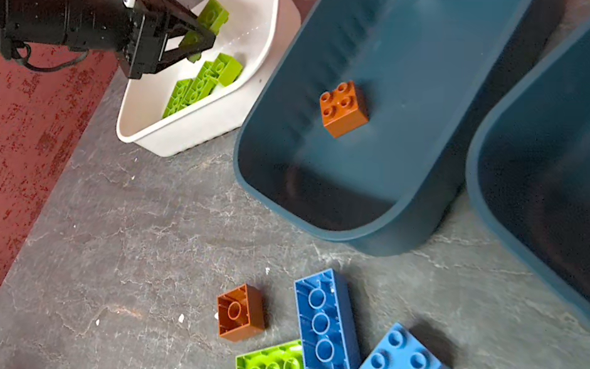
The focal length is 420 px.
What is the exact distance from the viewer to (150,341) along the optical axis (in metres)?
0.41

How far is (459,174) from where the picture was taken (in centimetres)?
28.3

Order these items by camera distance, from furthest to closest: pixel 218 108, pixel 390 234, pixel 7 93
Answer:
pixel 7 93 → pixel 218 108 → pixel 390 234

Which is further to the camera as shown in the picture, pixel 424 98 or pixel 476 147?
pixel 424 98

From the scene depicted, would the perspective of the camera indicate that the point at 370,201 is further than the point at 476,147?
Yes

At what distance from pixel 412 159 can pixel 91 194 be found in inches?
19.15

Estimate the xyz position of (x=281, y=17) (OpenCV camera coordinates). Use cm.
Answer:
(-1.6, -15.1, 40.4)

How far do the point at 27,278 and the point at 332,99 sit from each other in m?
0.56

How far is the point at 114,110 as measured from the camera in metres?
0.69

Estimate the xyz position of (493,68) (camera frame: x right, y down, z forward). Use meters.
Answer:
(0.104, -0.060, 0.251)

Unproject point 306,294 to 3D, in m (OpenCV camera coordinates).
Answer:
(0.005, 0.073, 0.314)

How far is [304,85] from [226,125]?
0.11 metres

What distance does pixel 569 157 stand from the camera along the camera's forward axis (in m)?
0.27

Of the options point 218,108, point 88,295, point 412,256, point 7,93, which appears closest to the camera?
point 412,256

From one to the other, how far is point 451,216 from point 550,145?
66 mm

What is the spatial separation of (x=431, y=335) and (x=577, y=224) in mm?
96

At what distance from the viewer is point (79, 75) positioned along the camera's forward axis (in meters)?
0.75

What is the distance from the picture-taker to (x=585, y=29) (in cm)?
23.1

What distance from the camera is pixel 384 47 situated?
1.277 feet

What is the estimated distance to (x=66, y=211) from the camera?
2.087ft

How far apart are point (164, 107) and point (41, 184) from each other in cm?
36.6

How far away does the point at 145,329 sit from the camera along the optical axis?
416 mm

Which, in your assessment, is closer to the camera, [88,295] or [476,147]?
[476,147]
